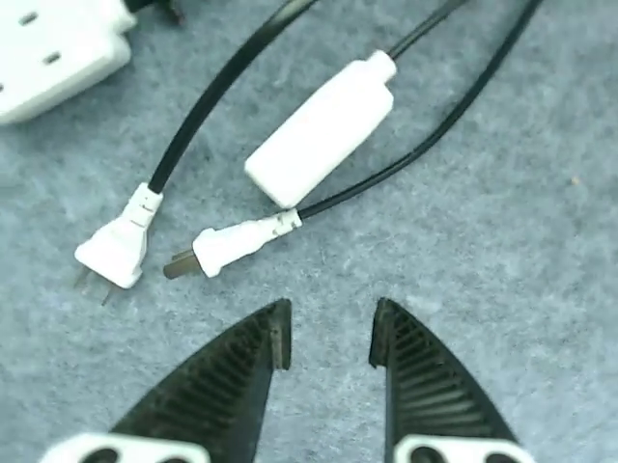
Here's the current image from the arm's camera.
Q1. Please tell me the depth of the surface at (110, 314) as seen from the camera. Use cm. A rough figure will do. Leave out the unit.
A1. 19

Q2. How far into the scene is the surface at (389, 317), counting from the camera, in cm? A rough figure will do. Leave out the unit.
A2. 12

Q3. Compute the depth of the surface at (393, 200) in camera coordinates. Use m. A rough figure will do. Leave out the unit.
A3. 0.17

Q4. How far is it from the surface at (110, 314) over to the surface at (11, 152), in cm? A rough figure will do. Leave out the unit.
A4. 7

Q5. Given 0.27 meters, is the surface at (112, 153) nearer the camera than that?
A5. Yep.

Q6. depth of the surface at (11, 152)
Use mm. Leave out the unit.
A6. 165

